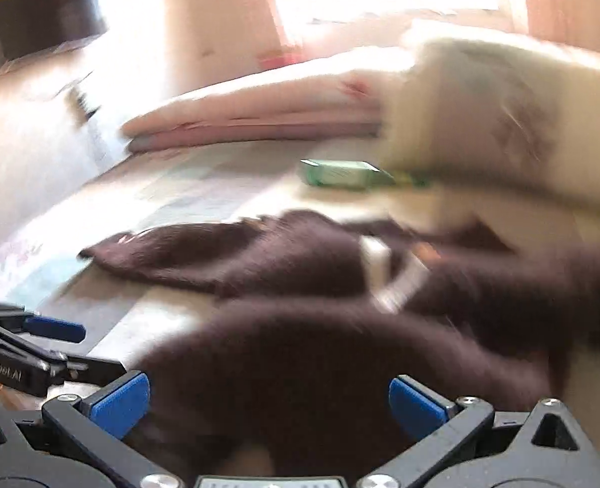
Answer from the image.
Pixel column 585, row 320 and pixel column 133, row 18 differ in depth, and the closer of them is pixel column 585, row 320.
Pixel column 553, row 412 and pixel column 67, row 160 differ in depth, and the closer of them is pixel column 553, row 412.
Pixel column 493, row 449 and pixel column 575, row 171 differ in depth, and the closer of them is pixel column 493, row 449.
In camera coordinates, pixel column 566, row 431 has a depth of 64 mm.
